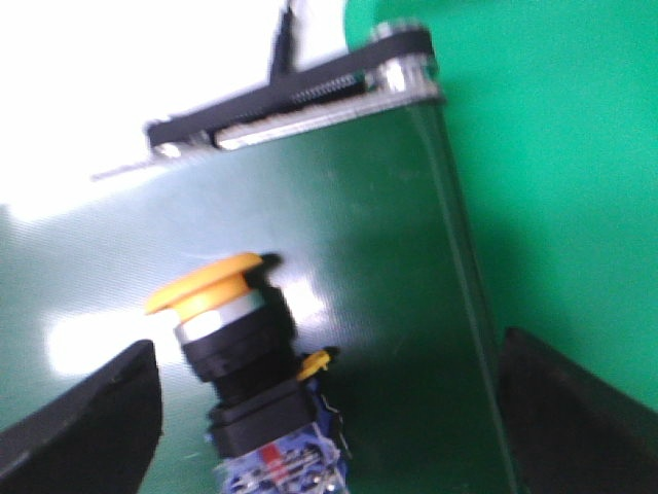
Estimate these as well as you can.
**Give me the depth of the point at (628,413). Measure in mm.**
roughly 78 millimetres

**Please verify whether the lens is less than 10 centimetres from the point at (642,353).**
no

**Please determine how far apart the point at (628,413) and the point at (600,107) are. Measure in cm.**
roughly 20.0 centimetres

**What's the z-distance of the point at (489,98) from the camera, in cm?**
roughly 24.3 centimetres

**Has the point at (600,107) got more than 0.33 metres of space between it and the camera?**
no

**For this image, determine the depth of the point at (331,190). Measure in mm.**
roughly 176 millimetres

